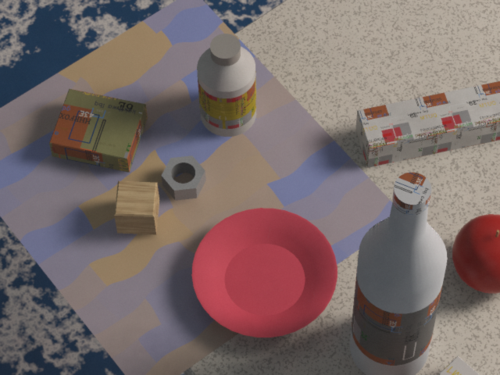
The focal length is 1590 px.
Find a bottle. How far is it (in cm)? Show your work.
Position in the image: (398, 285)
Edge pixels: (357, 270), (443, 278)
Size in the image = sqrt((443 - 357)**2 + (278 - 270)**2) = 86 px
Actual size ~ 7.3 cm
Depth = focal length * actual size / size in the image = 1590 * 7.3 / 86 = 135.0 cm
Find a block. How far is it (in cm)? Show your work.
Position in the image: (137, 208)
Edge pixels: (135, 233), (137, 182)
Size in the image = sqrt((137 - 135)**2 + (233 - 182)**2) = 51 px
Actual size ~ 5.1 cm
Depth = focal length * actual size / size in the image = 1590 * 5.1 / 51 = 159.0 cm
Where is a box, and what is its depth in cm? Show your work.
Position in the image: (98, 130)
Edge pixels: (57, 121), (140, 139)
Size in the image = sqrt((140 - 57)**2 + (139 - 121)**2) = 85 px
Actual size ~ 8.7 cm
Depth = focal length * actual size / size in the image = 1590 * 8.7 / 85 = 162.7 cm
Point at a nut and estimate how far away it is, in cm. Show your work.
Position in the image: (179, 168)
Edge pixels: (162, 180), (204, 175)
Size in the image = sqrt((204 - 162)**2 + (180 - 175)**2) = 42 px
Actual size ~ 4.3 cm
Depth = focal length * actual size / size in the image = 1590 * 4.3 / 42 = 162.8 cm
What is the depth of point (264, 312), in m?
1.544
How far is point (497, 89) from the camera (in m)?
1.629
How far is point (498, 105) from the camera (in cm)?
162.0
